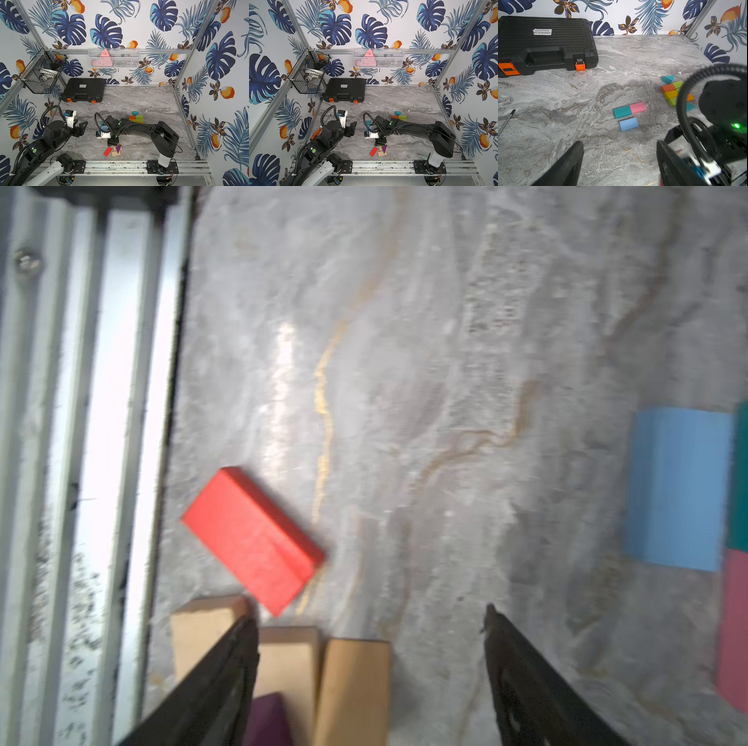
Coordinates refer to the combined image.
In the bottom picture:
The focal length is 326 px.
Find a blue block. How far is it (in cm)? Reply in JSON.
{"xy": [675, 486], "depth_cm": 13.2}
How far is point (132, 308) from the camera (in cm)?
15.7
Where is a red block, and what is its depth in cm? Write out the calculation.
Position in the image: (251, 536)
Edge pixels: (203, 488), (304, 588)
Apparent size = sqrt((304 - 203)^2 + (588 - 488)^2) = 142 px
Physical size: about 6.0 cm
Depth = focal length * physical size / apparent size = 326 * 6.0 / 142 = 13.8 cm
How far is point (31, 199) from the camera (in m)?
0.156
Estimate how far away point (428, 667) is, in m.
0.150
